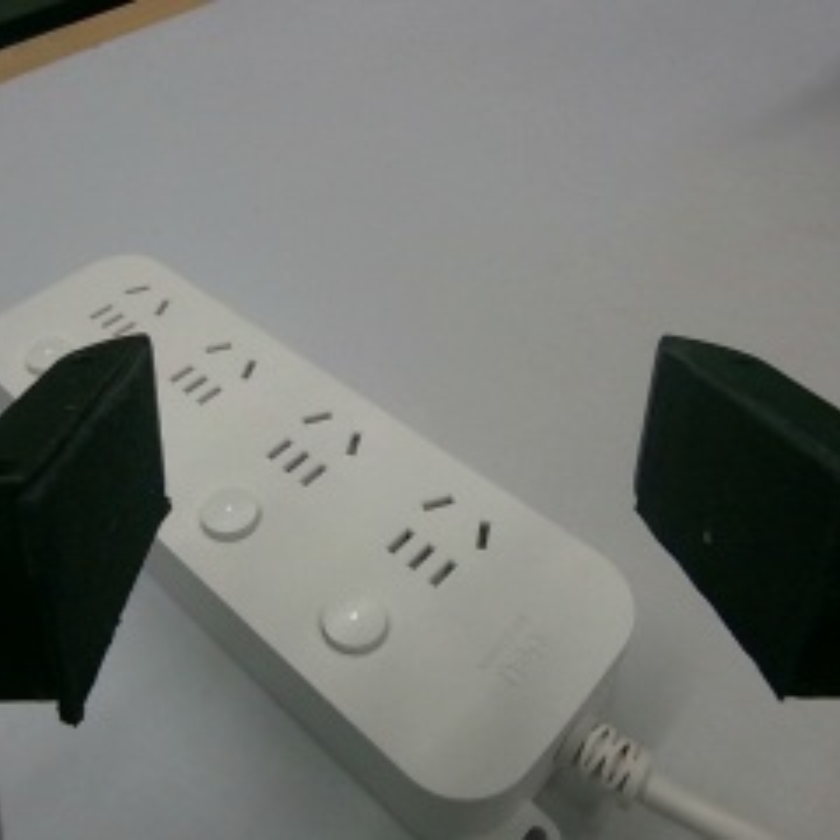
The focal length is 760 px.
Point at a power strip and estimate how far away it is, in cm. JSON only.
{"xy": [425, 617], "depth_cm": 16.3}
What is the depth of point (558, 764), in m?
0.16
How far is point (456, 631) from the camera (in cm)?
16.1
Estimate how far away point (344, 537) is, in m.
0.18
